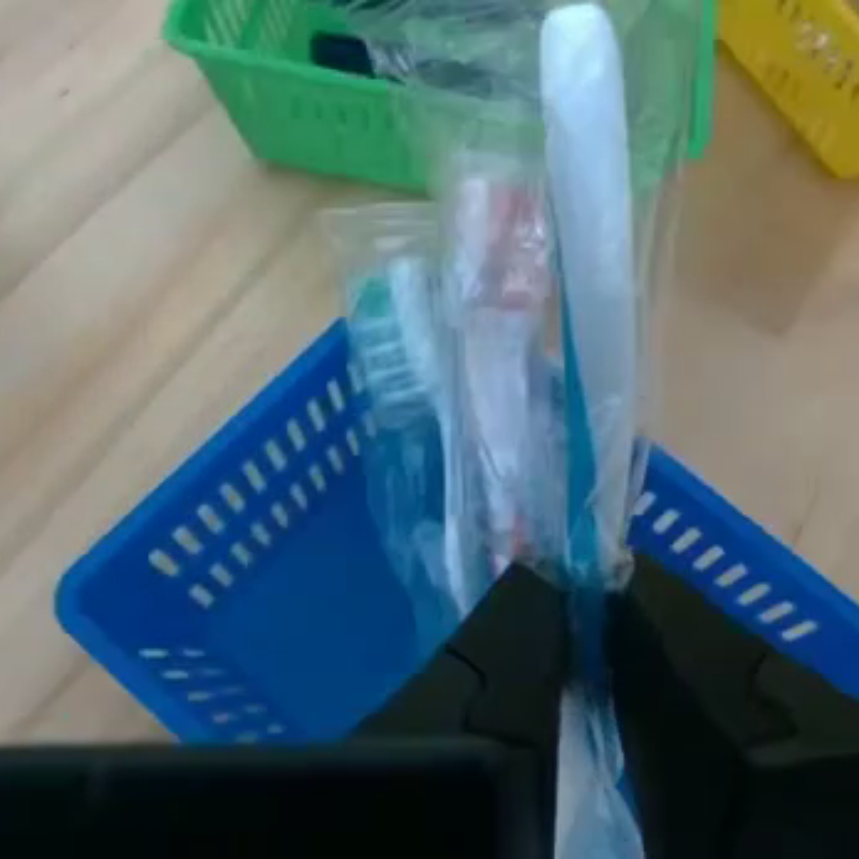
Q1. Does the TCP fall short of the blue basket at 233,602 after 18cm along its heading?
A1. No

Q2. From what the wrist cam shows, up or down to be dead-on the blue basket at 233,602?
A2. down

Q3. Sideways distance, fingertips to the blue basket at 233,602? [cm] Count right as positive.
A3. -8.5

